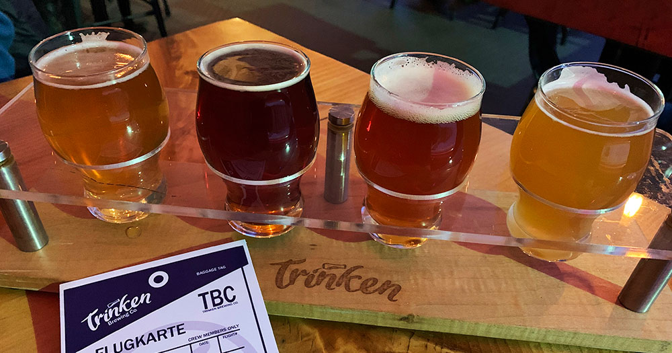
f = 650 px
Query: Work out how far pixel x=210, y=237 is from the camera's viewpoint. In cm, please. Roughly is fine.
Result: Pixel x=210, y=237 has a depth from the camera of 38 cm.
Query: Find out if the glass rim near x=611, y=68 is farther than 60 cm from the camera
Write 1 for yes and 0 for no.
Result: 0
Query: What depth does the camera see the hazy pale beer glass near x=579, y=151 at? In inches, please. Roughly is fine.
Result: The estimated depth of the hazy pale beer glass near x=579, y=151 from the camera is 12 in.
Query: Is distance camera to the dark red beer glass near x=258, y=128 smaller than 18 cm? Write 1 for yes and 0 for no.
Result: 0
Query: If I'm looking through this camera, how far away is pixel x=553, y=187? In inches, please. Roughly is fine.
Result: The range from the camera to pixel x=553, y=187 is 13 in.
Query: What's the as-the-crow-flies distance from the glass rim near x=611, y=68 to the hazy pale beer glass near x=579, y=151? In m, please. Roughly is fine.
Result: Taking depth into account, the glass rim near x=611, y=68 and the hazy pale beer glass near x=579, y=151 are 0.06 m apart.
